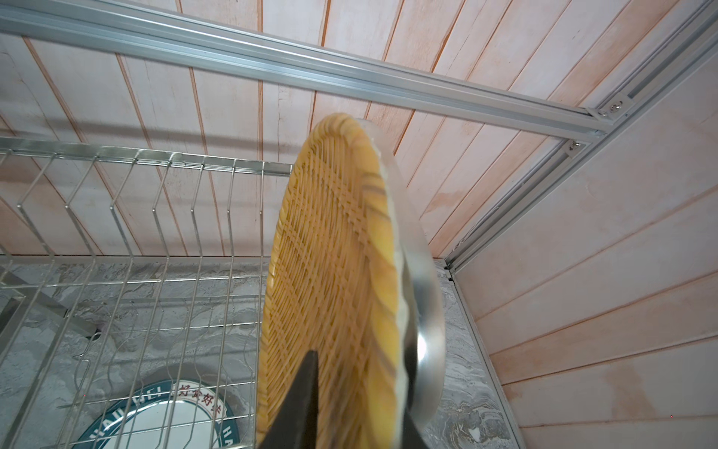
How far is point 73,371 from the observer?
355 millimetres

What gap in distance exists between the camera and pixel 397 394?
54mm

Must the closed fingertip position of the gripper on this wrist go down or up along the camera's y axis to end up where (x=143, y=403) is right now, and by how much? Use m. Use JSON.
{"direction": "down", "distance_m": 0.183}

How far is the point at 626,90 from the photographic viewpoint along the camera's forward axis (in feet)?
1.119

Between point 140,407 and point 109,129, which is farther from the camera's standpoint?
point 140,407

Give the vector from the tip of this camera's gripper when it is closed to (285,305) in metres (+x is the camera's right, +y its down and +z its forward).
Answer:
(-0.038, 0.005, 0.081)

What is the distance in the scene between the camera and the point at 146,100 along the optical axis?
29.6 cm

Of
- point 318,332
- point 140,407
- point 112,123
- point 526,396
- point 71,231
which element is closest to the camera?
point 318,332

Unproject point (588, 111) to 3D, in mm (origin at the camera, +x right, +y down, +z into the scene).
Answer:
(359, -148, 364)

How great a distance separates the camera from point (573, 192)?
42.4cm

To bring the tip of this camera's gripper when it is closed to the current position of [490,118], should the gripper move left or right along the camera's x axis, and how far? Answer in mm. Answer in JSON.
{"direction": "right", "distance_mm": 196}

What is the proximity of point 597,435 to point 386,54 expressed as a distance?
609mm

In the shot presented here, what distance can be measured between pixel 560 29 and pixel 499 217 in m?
0.326

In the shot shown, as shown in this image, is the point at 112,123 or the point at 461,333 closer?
the point at 112,123

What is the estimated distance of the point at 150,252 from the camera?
48.5cm

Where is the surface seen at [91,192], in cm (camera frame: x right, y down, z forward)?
(-37.6, -3.9, 37.7)

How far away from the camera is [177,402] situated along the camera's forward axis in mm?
352

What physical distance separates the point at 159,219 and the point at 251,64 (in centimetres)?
32.8

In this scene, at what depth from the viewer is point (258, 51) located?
9.31 inches

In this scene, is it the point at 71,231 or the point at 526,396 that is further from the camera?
the point at 526,396

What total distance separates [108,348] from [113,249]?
17.3cm

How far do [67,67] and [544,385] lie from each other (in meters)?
0.814

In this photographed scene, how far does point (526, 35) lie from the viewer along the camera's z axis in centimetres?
29.5

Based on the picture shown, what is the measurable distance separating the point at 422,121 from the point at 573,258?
34.3 cm

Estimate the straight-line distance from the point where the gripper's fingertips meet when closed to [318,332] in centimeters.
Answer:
2.9

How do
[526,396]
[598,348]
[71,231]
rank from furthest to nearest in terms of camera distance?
[526,396]
[71,231]
[598,348]

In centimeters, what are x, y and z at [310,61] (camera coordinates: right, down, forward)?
(-3.0, -14.9, 25.1)
